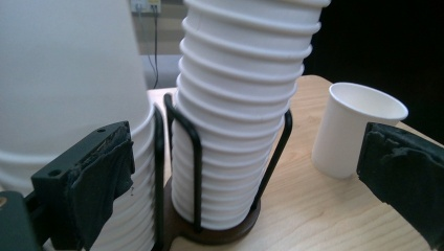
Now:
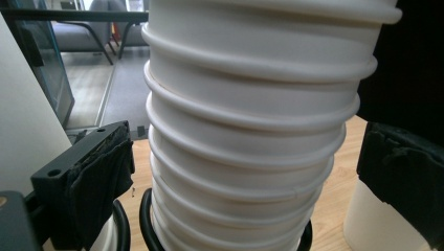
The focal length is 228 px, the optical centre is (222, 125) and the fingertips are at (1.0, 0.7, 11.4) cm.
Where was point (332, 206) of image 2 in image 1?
[303, 142]
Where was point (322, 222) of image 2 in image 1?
[294, 152]
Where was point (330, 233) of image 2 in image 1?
[301, 159]
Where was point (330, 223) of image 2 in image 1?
[301, 152]
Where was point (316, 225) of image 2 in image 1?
[290, 154]
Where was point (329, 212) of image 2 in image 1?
[300, 146]
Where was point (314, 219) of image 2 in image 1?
[288, 150]
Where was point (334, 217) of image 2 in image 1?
[304, 149]
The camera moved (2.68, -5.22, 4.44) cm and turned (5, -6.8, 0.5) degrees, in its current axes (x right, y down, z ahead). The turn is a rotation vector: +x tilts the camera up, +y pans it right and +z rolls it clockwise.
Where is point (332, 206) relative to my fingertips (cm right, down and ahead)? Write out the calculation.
Match in image 1: (303, 142)
Lens distortion: small
With the camera's turn undone = (303, 142) rotated by (-5, 6.8, -0.5) degrees = (336, 163)
Shift in y = 163 - 206 = -43 px
Pixels from centre = 163 - 125 = 38 px
Depth = (focal length × move down - pixels from centre × move ahead) / shift = (228 × (-5.22) - 38 × 4.44) / (-43) = (-1190.16 - 168.72) / (-43) = -1358.88 / (-43) = 31.6 cm
Right of the camera ≈ 15.4 cm
Down from the camera ≈ 11.3 cm
Offset = (right, down, depth) - fingertips = (15.4, 11.3, 31.6) - (1.0, 0.7, 11.4) = (14.4, 10.6, 20.2) cm
Is that point where the fingertips would close? no
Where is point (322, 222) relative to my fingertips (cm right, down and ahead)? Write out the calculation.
Match in image 1: (294, 152)
Lens distortion: small
With the camera's turn undone = (294, 152) rotated by (-5, 6.8, -0.5) degrees = (327, 173)
Shift in y = 173 - 222 = -49 px
Pixels from centre = 173 - 125 = 48 px
Depth = (focal length × move down - pixels from centre × move ahead) / shift = (228 × (-5.22) - 48 × 4.44) / (-49) = (-1190.16 - 213.12) / (-49) = -1403.28 / (-49) = 28.6 cm
Right of the camera ≈ 12.7 cm
Down from the camera ≈ 12.2 cm
Offset = (right, down, depth) - fingertips = (12.7, 12.2, 28.6) - (1.0, 0.7, 11.4) = (11.7, 11.5, 17.2) cm
Is that point where the fingertips would close? no
